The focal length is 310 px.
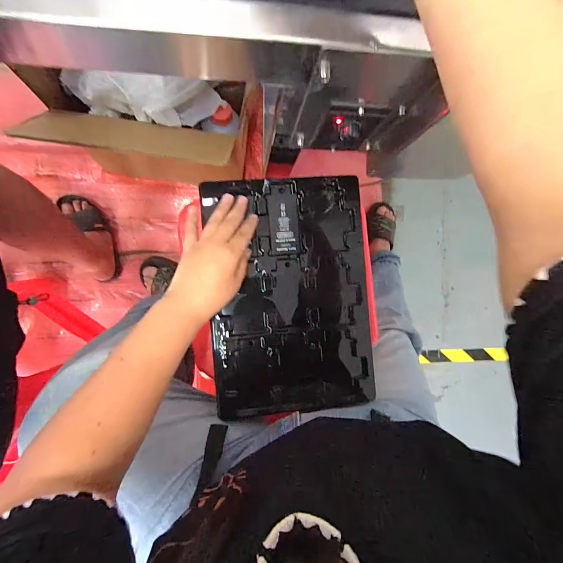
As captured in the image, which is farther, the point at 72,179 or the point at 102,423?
the point at 72,179

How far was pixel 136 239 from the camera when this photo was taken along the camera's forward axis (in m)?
0.914

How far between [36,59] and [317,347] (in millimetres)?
629

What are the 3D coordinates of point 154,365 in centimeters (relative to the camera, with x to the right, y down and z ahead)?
(-12.0, 8.0, 29.7)

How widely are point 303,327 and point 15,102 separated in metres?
1.254

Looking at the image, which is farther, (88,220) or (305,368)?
(88,220)

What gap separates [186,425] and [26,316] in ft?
2.502

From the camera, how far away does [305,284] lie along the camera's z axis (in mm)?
452

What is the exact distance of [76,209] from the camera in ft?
2.831

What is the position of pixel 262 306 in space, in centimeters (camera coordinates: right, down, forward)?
(-2.6, 3.6, 44.4)

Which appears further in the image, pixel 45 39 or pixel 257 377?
pixel 45 39

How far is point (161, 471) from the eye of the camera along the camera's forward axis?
378 mm

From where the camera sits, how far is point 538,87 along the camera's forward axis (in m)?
0.141

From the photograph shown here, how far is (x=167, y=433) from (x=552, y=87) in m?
0.467

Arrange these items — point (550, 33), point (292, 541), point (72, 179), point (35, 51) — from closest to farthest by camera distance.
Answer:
point (550, 33), point (292, 541), point (35, 51), point (72, 179)

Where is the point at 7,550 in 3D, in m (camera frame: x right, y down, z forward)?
(-0.162, 0.160, 0.185)

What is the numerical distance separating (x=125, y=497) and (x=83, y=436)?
0.598 feet

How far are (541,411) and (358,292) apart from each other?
0.271 metres

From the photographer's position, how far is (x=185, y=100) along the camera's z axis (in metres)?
0.601

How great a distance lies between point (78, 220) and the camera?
2.850ft

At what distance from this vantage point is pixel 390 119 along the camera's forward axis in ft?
1.046

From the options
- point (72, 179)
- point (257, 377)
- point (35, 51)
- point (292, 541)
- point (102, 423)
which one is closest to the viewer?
point (292, 541)

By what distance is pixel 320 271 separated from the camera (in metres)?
0.452
